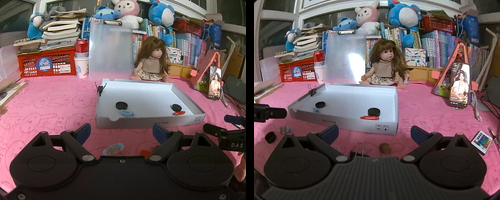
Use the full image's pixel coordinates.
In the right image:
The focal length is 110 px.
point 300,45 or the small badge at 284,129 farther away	Point 300,45
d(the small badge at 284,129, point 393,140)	25.8 centimeters
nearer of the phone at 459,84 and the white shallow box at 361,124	The white shallow box
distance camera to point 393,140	22.4 centimeters
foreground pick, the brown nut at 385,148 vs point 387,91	The brown nut at 385,148
